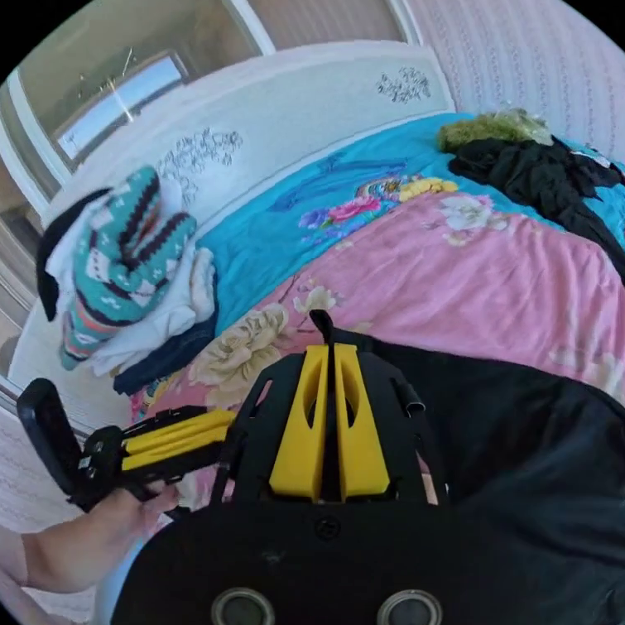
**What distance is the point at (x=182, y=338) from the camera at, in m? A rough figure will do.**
0.40

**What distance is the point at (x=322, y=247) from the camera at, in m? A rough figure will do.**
0.44

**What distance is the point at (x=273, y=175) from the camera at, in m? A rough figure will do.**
0.76

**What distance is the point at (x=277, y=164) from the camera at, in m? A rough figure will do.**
0.75

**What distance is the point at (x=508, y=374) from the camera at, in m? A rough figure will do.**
0.17

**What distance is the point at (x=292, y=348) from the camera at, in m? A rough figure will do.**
0.32

